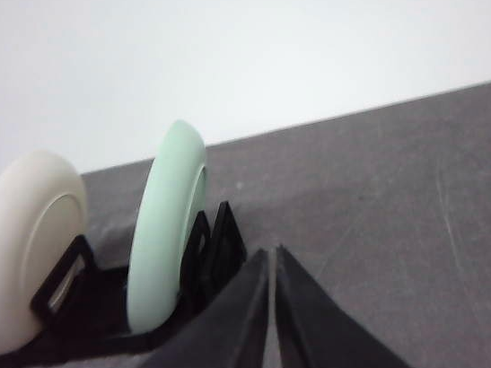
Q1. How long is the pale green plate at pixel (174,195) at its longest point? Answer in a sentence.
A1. It measures roughly 17.6 cm.

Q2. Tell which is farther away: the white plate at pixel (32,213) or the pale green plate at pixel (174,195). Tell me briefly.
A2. The white plate.

